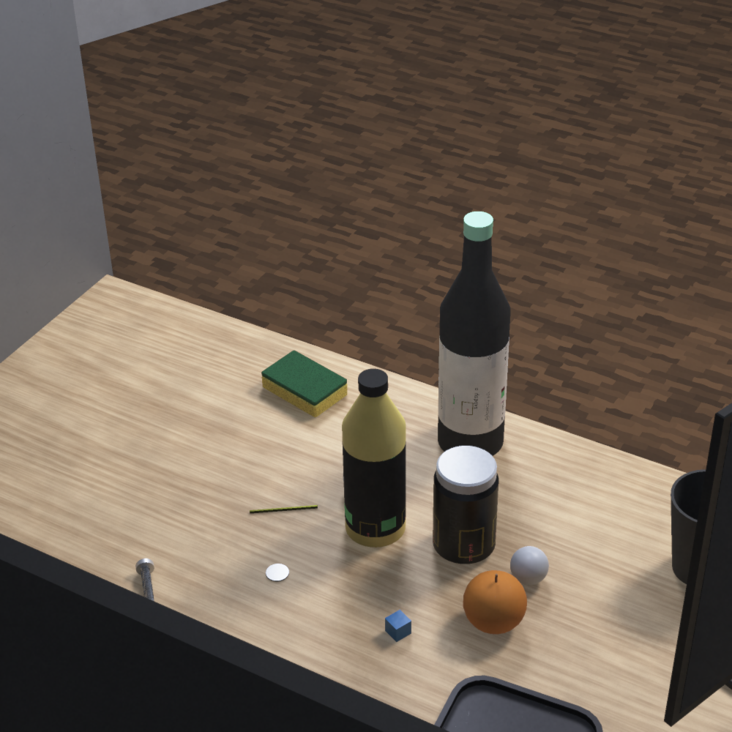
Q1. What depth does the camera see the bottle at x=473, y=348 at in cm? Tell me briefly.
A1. 162 cm, roughly.

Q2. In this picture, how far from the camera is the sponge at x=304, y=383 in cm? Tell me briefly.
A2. 180 cm, roughly.

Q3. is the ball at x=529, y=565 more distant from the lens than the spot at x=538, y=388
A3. Nope.

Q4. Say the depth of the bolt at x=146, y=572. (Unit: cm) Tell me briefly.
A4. The camera is 158 cm from the bolt at x=146, y=572.

